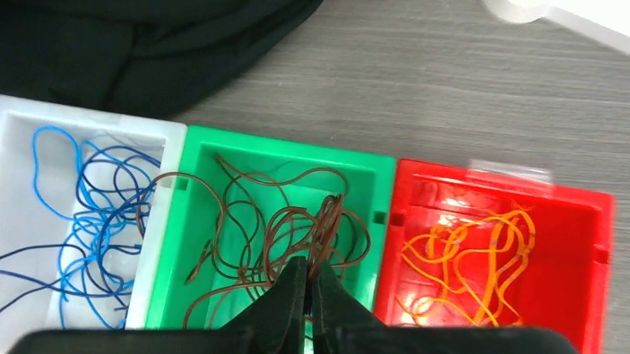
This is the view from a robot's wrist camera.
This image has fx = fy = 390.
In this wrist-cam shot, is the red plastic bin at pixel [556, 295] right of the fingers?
yep

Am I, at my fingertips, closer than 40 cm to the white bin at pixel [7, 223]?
yep

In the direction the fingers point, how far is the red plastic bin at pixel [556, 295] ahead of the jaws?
roughly 3.0 cm

